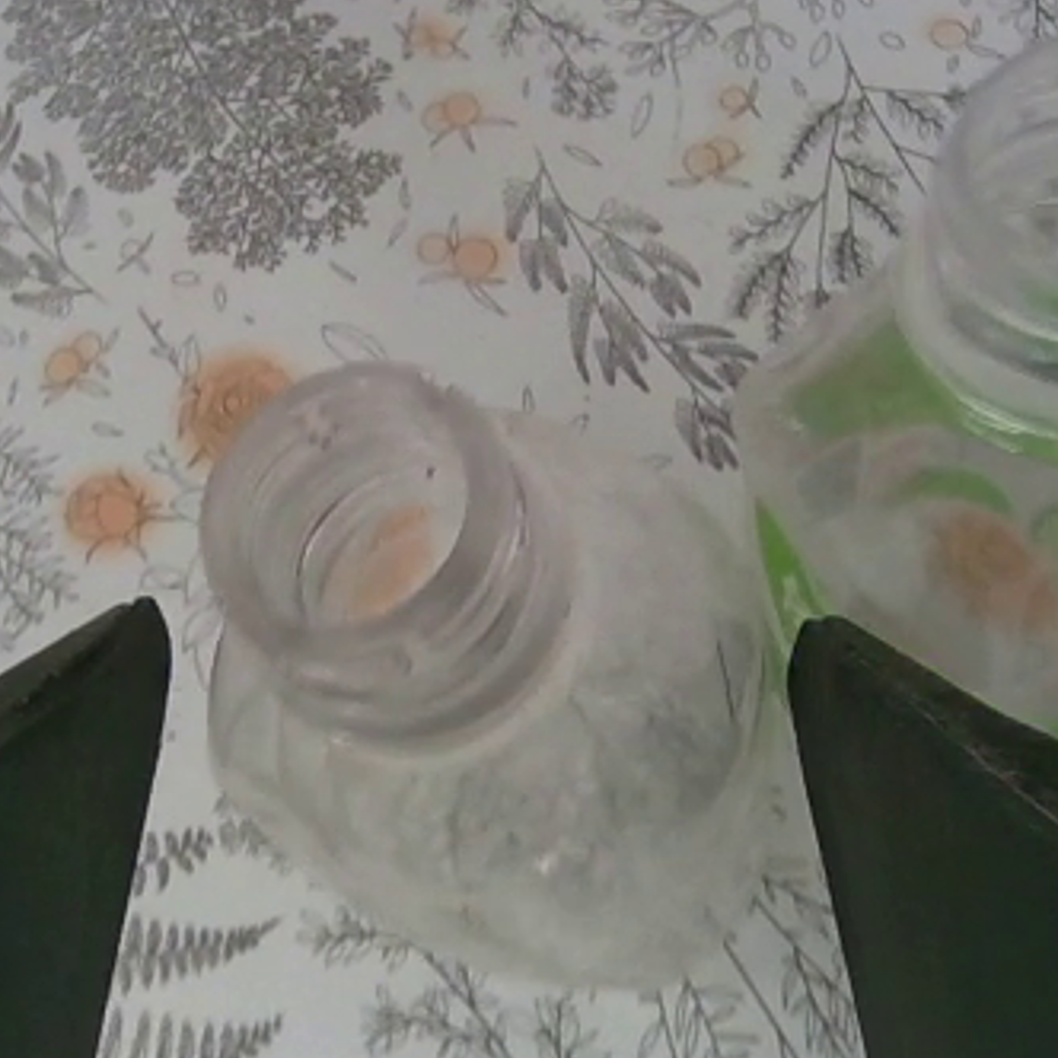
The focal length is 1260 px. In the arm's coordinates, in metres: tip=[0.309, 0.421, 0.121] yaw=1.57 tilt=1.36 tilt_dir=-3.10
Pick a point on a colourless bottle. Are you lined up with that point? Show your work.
Colourless bottle: pixel (489, 648)
Spot straight below the gripper: (479, 643)
Offset right in the picture ≈ 0.009 m
Offset up in the picture ≈ -0.015 m
Picture right, in the arm's axes = (cos(yaw), sin(yaw)) = (cos(1.57), sin(1.57)) = (0.001, 1.000)
Picture up, in the arm's axes = (-sin(yaw), cos(yaw)) = (-1.000, 0.001)
Move = offset right · picture right + offset up · picture up = 0.009 · (0.001, 1.000) + (-0.015) · (-1.000, 0.001) = (0.015, 0.009) m
Target = tip + move = (0.309, 0.421) + (0.015, 0.009) = (0.324, 0.430) m
Distance to move = √(0.015² + 0.009²) = 0.017 m
Lined up (within 0.02 m)? 0.017 < 0.02, so yes
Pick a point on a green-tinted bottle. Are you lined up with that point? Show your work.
Green-tinted bottle: pixel (1046, 425)
Spot straight below the gripper: (479, 643)
Offset right in the picture ≈ 0.060 m
Offset up in the picture ≈ 0.007 m
Picture right, in the arm's axes = (cos(yaw), sin(yaw)) = (cos(1.57), sin(1.57)) = (0.001, 1.000)
Picture up, in the arm's axes = (-sin(yaw), cos(yaw)) = (-1.000, 0.001)
Move = offset right · picture right + offset up · picture up = 0.060 · (0.001, 1.000) + 0.007 · (-1.000, 0.001) = (-0.007, 0.060) m
Target = tip + move = (0.309, 0.421) + (-0.007, 0.060) = (0.302, 0.481) m
Distance to move = √((-0.007)² + 0.060²) = 0.060 m
Lined up (within 0.02 m)? 0.060 ≥ 0.02, so no
